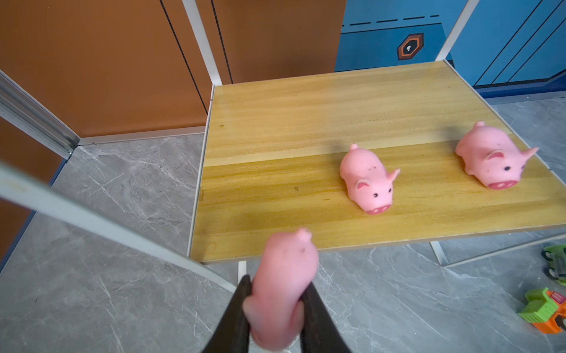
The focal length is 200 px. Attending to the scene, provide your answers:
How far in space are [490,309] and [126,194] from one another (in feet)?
1.871

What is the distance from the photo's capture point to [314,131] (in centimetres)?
19.8

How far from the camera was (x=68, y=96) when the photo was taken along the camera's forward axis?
0.394 m

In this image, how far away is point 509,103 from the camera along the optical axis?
430 mm

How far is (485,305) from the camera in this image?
248 mm

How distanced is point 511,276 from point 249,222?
1.191 feet

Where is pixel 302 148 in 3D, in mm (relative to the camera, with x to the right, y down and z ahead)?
(25, -21, 188)

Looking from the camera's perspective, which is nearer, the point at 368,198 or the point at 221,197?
the point at 368,198

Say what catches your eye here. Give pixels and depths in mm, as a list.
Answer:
- white-framed two-tier shelf (276, 122): 208 mm

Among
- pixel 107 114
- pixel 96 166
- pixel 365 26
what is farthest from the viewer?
pixel 107 114

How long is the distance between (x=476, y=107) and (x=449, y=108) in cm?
2.6

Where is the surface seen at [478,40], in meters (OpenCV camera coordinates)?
(0.375, -0.228, 0.365)

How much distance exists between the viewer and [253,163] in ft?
0.598

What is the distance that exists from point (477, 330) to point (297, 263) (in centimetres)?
31.6

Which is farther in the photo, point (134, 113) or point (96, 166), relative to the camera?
point (134, 113)

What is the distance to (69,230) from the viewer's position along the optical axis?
33.7 cm

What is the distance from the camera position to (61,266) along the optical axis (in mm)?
306

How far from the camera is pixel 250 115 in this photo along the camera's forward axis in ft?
0.710
